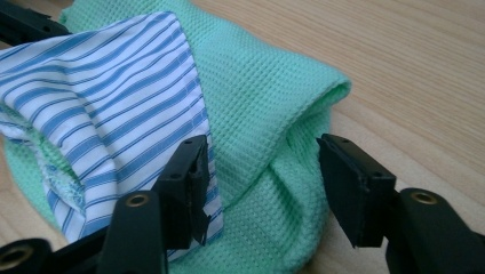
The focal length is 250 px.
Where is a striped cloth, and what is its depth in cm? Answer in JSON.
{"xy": [102, 103], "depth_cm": 10.7}
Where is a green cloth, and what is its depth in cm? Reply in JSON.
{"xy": [271, 90], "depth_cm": 9.7}
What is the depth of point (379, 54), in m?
0.140
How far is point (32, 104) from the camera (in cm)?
8.9
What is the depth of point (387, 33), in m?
0.147
